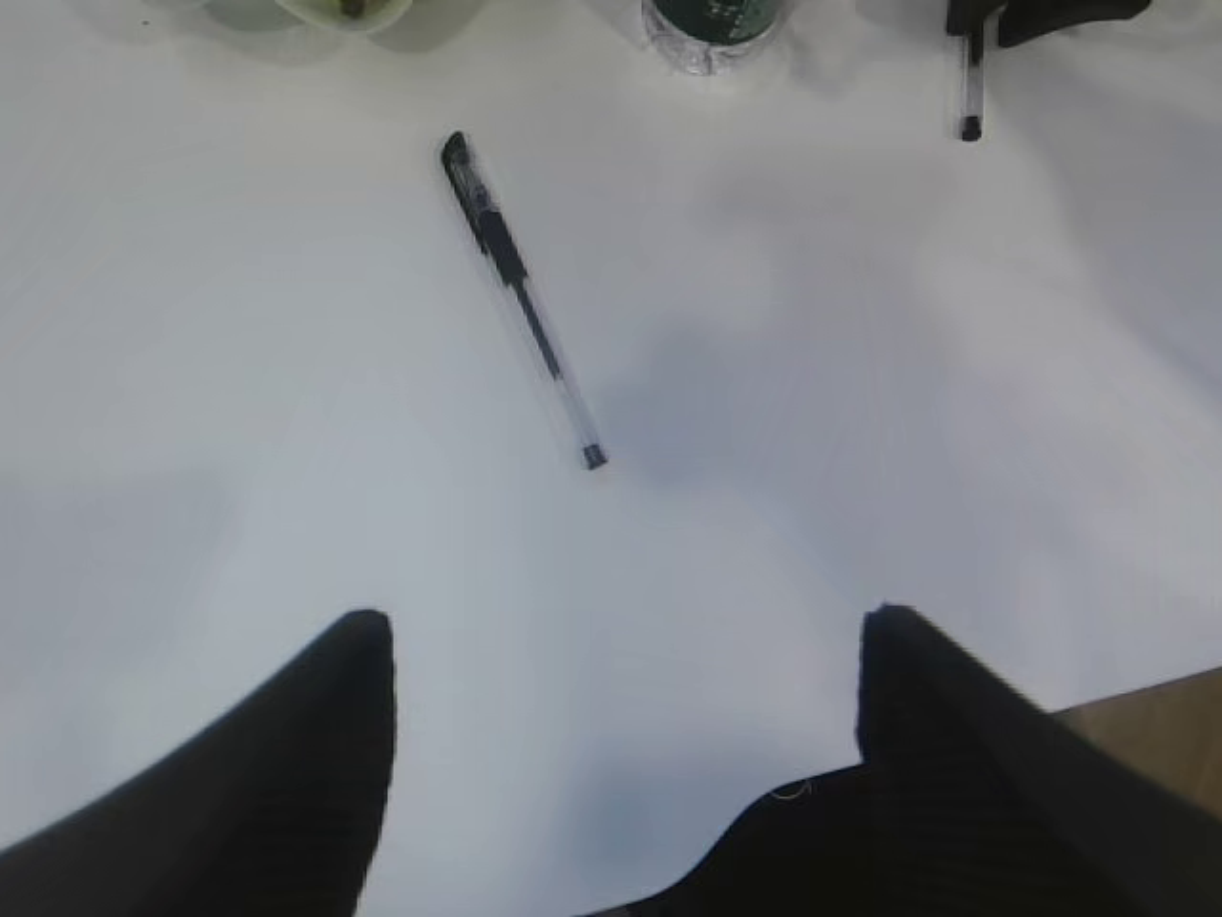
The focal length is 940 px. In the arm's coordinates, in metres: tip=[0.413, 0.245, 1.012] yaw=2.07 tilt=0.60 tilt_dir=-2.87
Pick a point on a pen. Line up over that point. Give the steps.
Pen: pixel (485, 220)
Where the gripper would land: (517, 647)
Error right in the image: about -0.019 m
Error up in the image: about 0.169 m
Image right, in the arm's axes = (cos(yaw), sin(yaw)) = (cos(2.07), sin(2.07)) = (-0.479, 0.878)
Image up, in the arm's axes = (-sin(yaw), cos(yaw)) = (-0.878, -0.479)
Move = error right * image right + error up * image up = -0.019 * (-0.479, 0.878) + 0.169 * (-0.878, -0.479) = (-0.139, -0.098) m
Target = tip + move = (0.413, 0.245) + (-0.139, -0.098) = (0.274, 0.147) m
Distance to move = sqrt((-0.139)^2 + (-0.098)^2) = 0.170 m
Lined up before moving (within 0.02 m)? 0.170 >= 0.02, so no
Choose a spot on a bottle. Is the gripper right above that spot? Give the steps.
Bottle: pixel (707, 37)
Where the gripper would land: (517, 647)
Error right in the image: about 0.068 m
Error up in the image: about 0.248 m
Image right, in the arm's axes = (cos(yaw), sin(yaw)) = (cos(2.07), sin(2.07)) = (-0.479, 0.878)
Image up, in the arm's axes = (-sin(yaw), cos(yaw)) = (-0.878, -0.479)
Move = error right * image right + error up * image up = 0.068 * (-0.479, 0.878) + 0.248 * (-0.878, -0.479) = (-0.250, -0.059) m
Target = tip + move = (0.413, 0.245) + (-0.250, -0.059) = (0.163, 0.186) m
Distance to move = sqrt((-0.250)^2 + (-0.059)^2) = 0.257 m
Lined up (within 0.02 m)? 0.257 >= 0.02, so no
